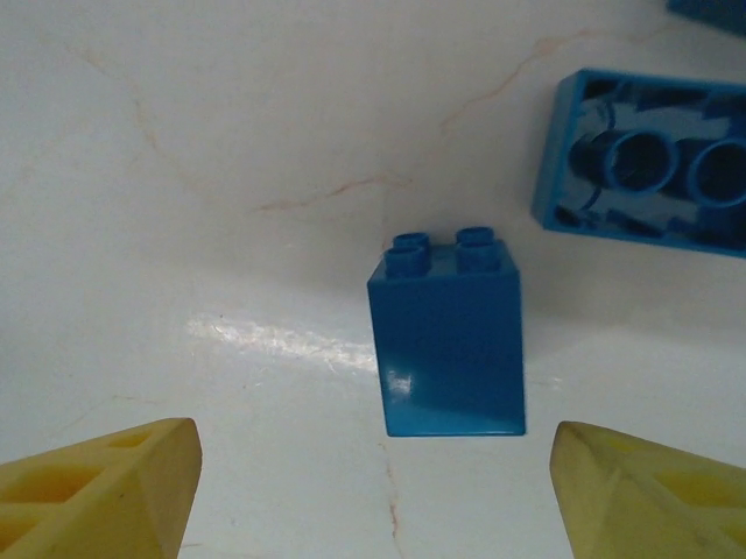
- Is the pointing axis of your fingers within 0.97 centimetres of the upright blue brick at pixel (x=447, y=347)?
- No.
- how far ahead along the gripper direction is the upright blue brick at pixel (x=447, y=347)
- 0.012 metres.
